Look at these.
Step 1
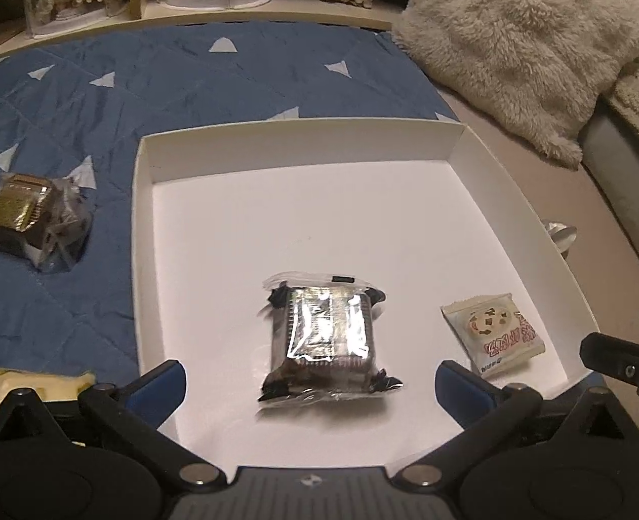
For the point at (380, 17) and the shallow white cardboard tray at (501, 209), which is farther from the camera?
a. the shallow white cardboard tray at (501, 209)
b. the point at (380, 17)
b
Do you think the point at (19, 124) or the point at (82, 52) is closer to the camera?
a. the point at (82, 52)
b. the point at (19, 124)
b
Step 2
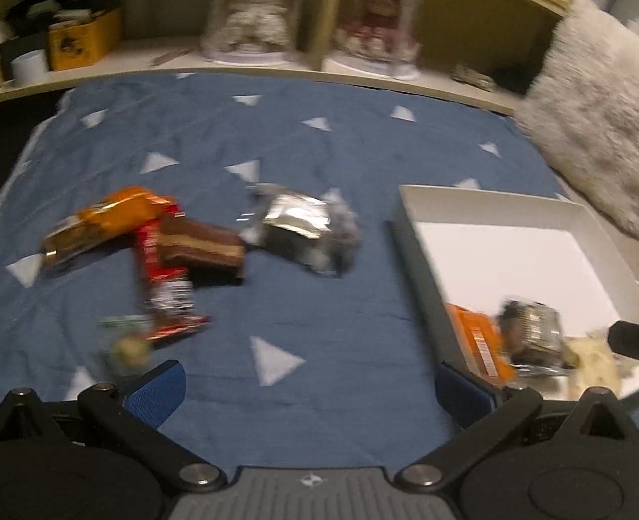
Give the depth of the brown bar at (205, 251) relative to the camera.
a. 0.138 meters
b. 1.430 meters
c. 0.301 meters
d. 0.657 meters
c
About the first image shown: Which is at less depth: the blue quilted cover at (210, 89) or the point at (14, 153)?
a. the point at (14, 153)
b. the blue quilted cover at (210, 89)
a
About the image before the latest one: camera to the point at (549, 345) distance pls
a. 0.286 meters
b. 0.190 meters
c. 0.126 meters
a
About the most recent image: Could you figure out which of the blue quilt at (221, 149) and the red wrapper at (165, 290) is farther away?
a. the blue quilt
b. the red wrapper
a
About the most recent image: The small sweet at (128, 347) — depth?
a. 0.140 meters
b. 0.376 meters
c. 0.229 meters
c
